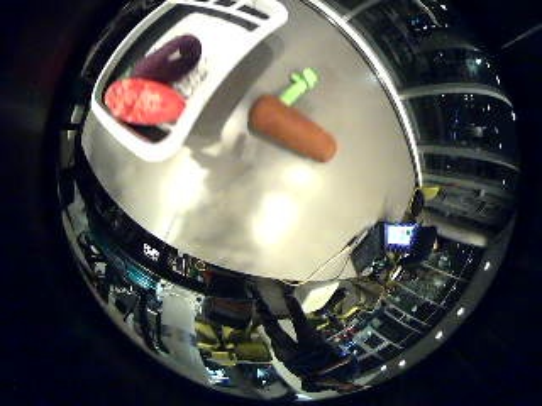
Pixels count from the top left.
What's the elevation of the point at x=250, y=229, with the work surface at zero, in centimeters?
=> Relative to the work surface, the height of the point at x=250, y=229 is 0.0 cm.
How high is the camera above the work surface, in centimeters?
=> The camera is 29.4 cm above the work surface.
